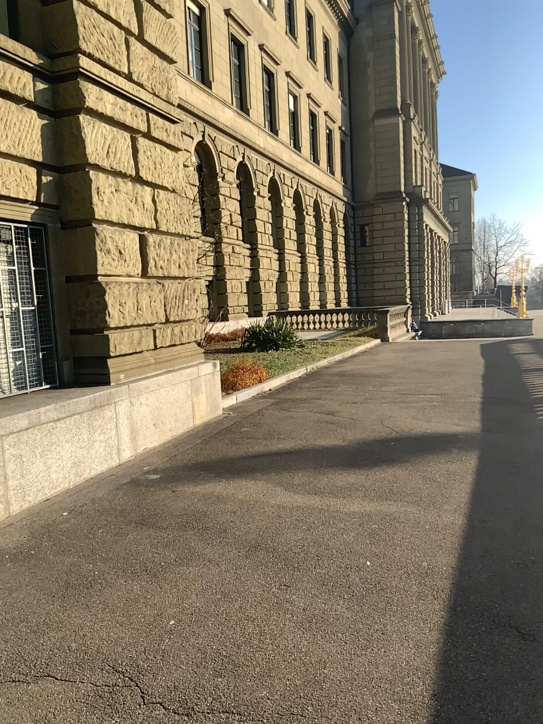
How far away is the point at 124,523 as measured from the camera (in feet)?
13.1

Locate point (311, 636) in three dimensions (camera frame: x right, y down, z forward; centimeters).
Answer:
(18, 127, 270)

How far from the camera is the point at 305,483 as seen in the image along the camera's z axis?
470 centimetres

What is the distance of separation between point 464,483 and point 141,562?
2561mm

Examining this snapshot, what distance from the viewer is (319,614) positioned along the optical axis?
114 inches

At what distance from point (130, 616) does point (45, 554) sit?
3.12 ft

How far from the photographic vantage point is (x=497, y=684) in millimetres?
2373

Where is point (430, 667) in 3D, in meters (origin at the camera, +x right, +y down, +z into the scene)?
(0.66, 1.29, 2.47)

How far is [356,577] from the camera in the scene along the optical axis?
325 cm

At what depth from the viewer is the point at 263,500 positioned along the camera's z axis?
4371 mm

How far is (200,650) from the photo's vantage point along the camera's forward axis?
2604mm

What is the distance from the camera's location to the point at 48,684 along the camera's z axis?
240 cm

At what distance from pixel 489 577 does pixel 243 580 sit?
1.32 metres

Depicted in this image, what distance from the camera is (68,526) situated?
397 centimetres

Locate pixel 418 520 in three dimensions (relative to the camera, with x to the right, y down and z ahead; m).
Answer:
(0.98, 1.10, 3.99)
